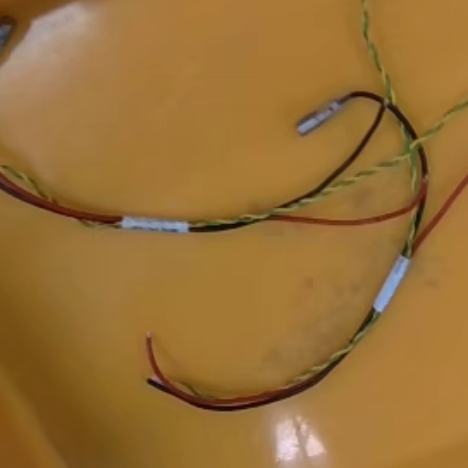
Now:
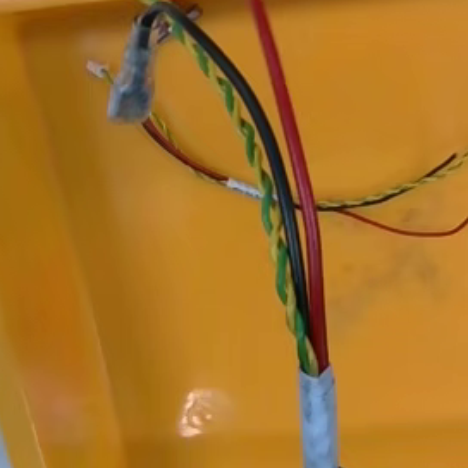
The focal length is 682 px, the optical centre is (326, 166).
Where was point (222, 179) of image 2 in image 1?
[115, 221]
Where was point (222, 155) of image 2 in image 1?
[106, 193]
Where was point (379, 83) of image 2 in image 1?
[263, 42]
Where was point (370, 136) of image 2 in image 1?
[277, 113]
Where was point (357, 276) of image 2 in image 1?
[323, 289]
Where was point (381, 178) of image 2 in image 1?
[308, 160]
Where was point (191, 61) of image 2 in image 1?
[27, 88]
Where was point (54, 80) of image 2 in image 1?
out of view
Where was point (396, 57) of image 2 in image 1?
[272, 2]
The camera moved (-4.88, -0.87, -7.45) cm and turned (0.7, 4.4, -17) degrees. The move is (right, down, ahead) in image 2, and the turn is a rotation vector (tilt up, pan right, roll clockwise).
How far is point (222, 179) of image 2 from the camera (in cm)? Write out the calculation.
Same point in image 1: (115, 221)
Lens distortion: small
Corrected for the turn = (115, 221) rotated by (-0.7, -4.4, 17) degrees = (48, 157)
Parallax in x = 48 - 222 = -174 px
Pixels from centre = 48 - 326 = -278 px
Depth = (focal length · move right - pixels from centre · move ahead) / parallax = (682 · (-4.88) - (-278) · (-7.45)) / (-174) = (-3328.16 - 2071.1) / (-174) = -5399.26 / (-174) = 31.0 cm
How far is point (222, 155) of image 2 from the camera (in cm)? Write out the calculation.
Same point in image 1: (106, 193)
Lens distortion: small
Corrected for the turn = (106, 193) rotated by (-0.7, -4.4, 17) degrees = (48, 127)
Parallax in x = 48 - 222 = -174 px
Pixels from centre = 48 - 326 = -278 px
Depth = (focal length · move right - pixels from centre · move ahead) / parallax = (682 · (-4.88) - (-278) · (-7.45)) / (-174) = (-3328.16 - 2071.1) / (-174) = -5399.26 / (-174) = 31.0 cm
